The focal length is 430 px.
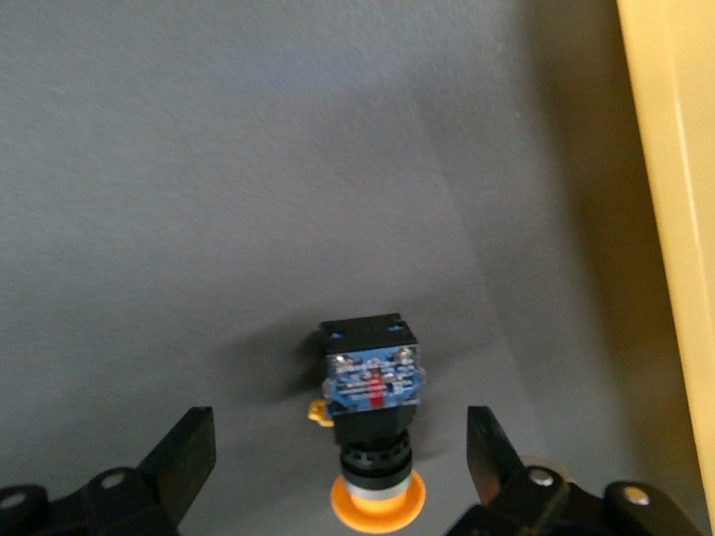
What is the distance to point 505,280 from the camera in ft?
0.602

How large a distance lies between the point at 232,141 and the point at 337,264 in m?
0.059

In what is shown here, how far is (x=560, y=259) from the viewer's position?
184 mm

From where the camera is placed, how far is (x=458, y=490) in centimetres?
21.4

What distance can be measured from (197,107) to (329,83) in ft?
0.149

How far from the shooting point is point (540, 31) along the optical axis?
15.5cm

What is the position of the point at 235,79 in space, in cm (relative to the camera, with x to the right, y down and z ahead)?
(-4.2, -6.4, 14.4)

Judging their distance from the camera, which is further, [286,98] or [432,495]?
[432,495]

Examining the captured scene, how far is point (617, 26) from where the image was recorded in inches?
6.25

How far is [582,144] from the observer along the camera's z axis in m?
0.170

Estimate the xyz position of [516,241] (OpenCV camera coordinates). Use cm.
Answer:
(6.5, -1.2, 17.9)

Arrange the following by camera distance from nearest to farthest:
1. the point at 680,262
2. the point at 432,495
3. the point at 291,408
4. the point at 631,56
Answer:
the point at 631,56
the point at 680,262
the point at 291,408
the point at 432,495

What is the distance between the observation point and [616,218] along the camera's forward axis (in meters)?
0.183

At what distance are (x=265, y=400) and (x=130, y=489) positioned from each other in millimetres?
81

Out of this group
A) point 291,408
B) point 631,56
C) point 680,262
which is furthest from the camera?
point 291,408

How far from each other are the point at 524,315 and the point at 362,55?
4.94 inches

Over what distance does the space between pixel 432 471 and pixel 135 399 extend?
0.452 feet

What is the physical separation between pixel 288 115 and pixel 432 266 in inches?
3.15

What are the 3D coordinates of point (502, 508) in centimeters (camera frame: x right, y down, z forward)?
(3.0, 5.1, 9.1)

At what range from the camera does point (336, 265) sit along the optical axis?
0.556ft

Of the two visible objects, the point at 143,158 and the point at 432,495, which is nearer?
the point at 143,158

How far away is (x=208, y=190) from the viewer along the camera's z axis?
153 millimetres
